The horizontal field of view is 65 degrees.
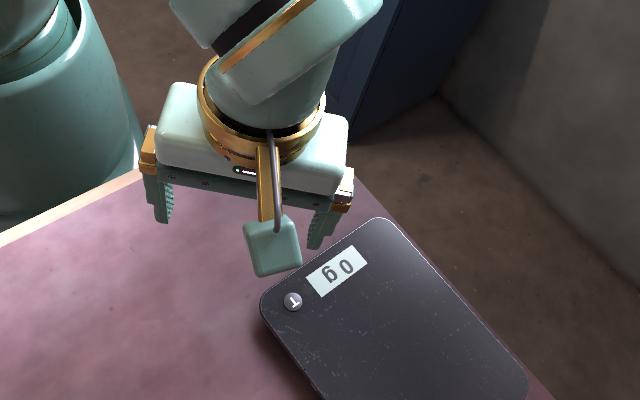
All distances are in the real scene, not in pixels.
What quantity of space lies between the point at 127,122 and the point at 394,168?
0.738 m

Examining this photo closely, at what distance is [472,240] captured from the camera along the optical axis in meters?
1.359

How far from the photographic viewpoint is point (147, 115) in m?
1.342

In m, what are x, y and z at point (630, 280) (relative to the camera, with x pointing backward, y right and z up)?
(-1.392, 0.858, -0.222)

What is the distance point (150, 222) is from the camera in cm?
48.7

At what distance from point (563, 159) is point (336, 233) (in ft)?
3.531

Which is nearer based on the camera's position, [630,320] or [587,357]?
[587,357]

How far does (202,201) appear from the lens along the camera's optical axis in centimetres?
51.0

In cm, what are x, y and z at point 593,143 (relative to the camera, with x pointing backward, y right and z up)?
(-128.3, 69.7, 14.4)

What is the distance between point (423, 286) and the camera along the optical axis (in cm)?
49.4

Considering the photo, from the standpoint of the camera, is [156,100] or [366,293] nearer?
[366,293]

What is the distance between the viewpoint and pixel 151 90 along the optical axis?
138.5 cm

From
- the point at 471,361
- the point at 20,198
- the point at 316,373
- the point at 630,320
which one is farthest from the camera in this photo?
the point at 630,320

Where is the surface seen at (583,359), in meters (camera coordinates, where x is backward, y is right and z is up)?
(-1.251, 0.654, -0.396)

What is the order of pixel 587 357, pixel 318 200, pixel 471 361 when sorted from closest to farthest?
pixel 318 200, pixel 471 361, pixel 587 357

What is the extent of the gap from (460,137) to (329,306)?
1.191 meters

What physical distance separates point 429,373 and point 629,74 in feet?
3.320

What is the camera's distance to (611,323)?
1320 mm

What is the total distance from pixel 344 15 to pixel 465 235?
1240 millimetres

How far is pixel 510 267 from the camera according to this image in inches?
52.82

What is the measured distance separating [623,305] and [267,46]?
1.472 meters

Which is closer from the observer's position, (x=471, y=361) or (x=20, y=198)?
(x=471, y=361)

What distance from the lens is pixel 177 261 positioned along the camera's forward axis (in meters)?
0.474
